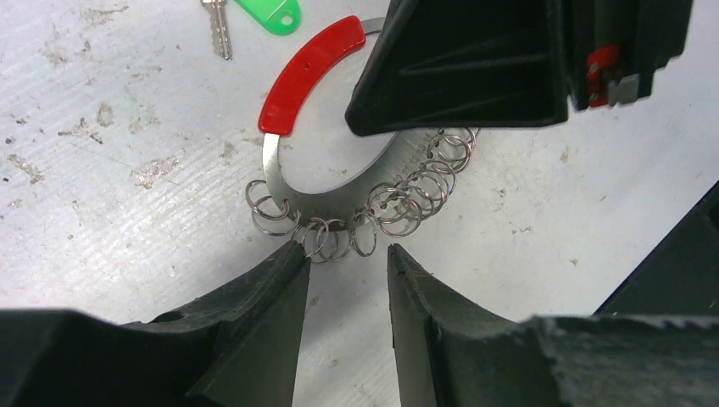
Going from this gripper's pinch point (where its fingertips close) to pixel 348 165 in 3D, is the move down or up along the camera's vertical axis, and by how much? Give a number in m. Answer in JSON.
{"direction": "up", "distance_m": 0.040}

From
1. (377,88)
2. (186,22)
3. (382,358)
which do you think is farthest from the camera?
(382,358)

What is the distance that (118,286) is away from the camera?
0.544ft

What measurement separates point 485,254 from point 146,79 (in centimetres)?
20.4

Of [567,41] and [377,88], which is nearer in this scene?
[567,41]

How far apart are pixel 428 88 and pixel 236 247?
0.117 m

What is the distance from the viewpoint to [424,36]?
11.5 cm

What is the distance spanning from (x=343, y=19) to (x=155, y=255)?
0.155m

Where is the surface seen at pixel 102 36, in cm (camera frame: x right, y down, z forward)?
(-11.8, -7.9, 16.7)

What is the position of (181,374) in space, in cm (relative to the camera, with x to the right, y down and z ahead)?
(-2.5, 2.4, 5.2)

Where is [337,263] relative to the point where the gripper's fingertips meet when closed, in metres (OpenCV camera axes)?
(-0.005, 0.012, 0.046)

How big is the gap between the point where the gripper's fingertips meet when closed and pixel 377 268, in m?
0.057

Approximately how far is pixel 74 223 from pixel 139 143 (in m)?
0.045

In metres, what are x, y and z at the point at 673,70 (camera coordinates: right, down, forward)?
(0.238, -0.103, 0.273)

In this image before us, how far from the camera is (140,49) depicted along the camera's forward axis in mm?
171

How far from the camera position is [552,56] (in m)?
0.099

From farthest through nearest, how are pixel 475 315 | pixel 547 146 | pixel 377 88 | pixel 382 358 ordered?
1. pixel 547 146
2. pixel 382 358
3. pixel 377 88
4. pixel 475 315

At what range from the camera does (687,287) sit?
268 mm

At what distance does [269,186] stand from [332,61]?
2.96 inches

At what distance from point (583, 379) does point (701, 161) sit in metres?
0.353

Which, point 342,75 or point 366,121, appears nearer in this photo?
point 366,121

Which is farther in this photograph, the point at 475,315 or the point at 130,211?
the point at 130,211

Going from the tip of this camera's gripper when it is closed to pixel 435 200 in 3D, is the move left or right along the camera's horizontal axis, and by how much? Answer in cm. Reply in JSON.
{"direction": "right", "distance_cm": 5.0}

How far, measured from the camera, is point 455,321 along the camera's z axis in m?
0.072

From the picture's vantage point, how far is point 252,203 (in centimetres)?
18.3

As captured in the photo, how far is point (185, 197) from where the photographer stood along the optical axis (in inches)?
6.89

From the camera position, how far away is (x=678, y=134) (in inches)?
10.72
